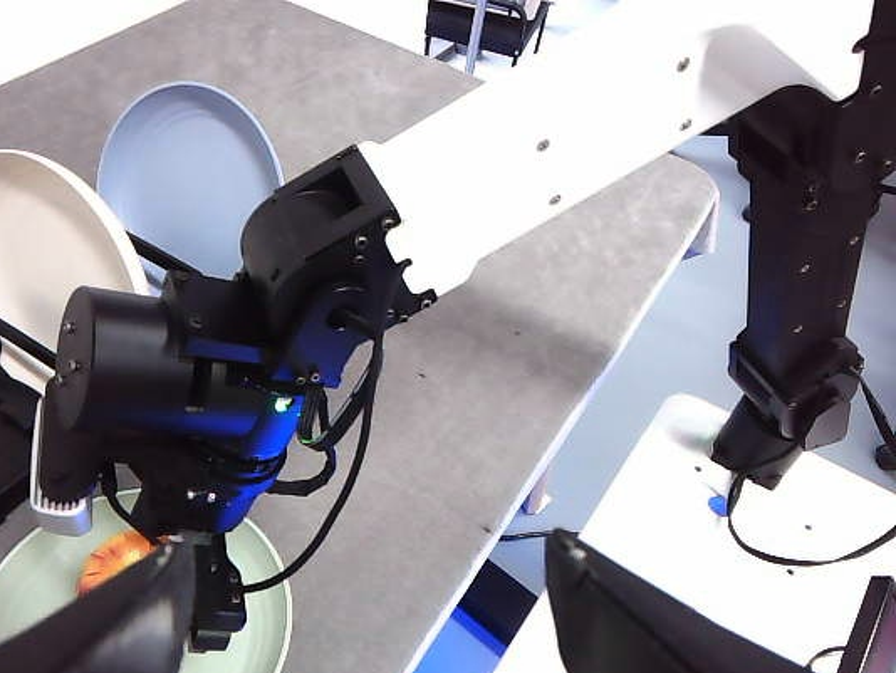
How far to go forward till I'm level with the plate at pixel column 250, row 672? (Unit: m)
About 0.281 m.
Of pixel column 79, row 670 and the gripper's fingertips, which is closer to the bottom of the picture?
Pixel column 79, row 670.
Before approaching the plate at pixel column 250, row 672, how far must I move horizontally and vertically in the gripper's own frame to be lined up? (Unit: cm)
Left 7.7 cm and down 25.9 cm.
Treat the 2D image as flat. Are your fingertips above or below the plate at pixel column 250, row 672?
Above.
